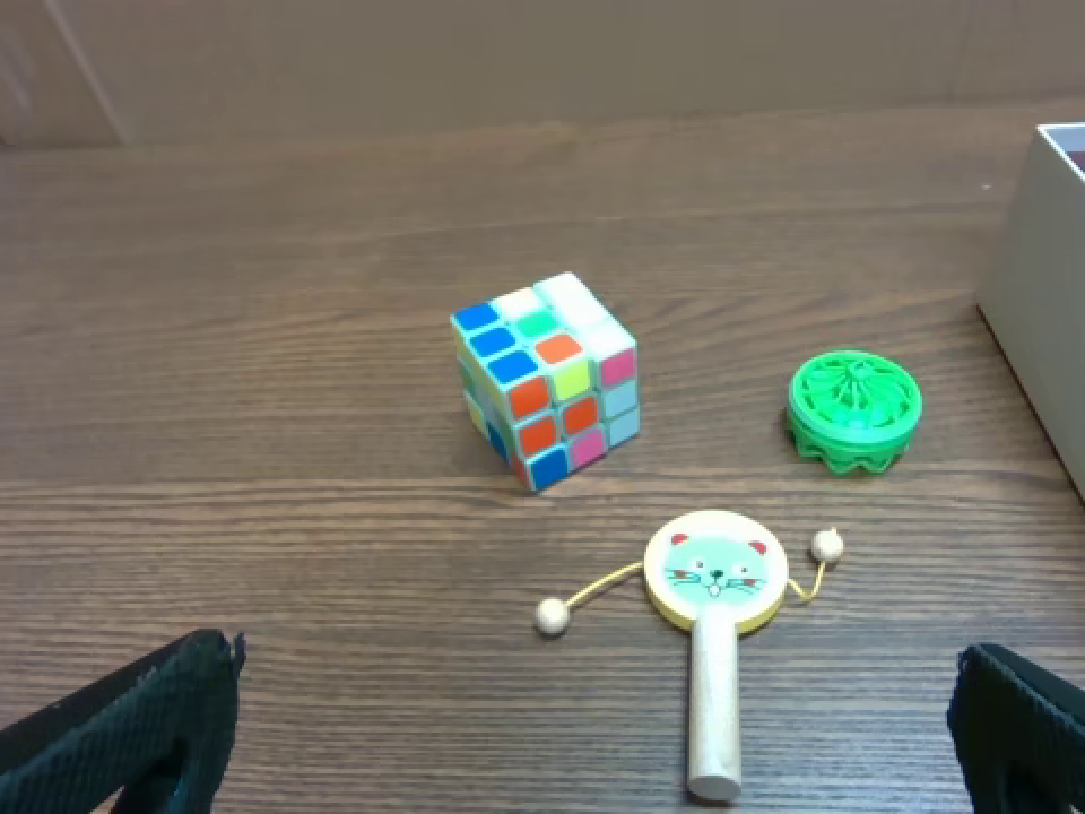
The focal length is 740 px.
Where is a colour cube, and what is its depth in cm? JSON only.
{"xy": [543, 342], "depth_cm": 28.0}
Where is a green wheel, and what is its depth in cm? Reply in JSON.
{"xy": [855, 399], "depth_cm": 29.5}
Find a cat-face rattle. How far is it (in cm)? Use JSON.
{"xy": [715, 561], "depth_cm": 26.0}
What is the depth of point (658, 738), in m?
0.227
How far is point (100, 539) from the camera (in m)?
0.299
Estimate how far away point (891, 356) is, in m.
0.349
